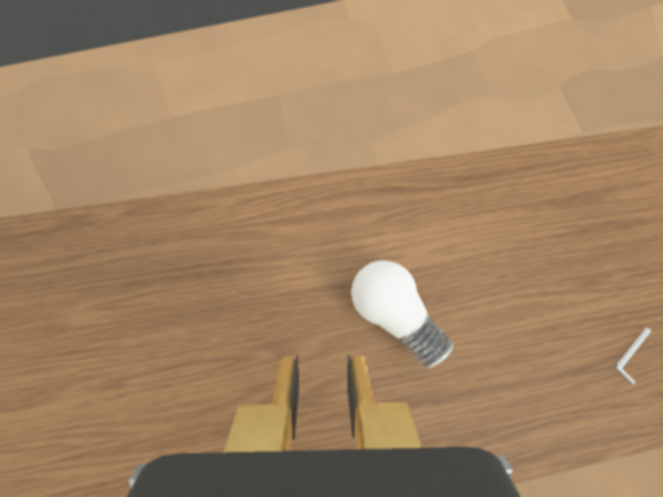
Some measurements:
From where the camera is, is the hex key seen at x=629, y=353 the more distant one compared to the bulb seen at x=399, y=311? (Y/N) Y
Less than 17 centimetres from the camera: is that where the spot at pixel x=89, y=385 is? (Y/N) N
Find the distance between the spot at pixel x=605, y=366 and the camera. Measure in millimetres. 241 millimetres
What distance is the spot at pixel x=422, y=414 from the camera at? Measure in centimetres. 22.6 centimetres
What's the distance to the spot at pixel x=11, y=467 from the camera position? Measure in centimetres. 20.4 centimetres
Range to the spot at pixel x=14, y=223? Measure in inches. 9.1 inches
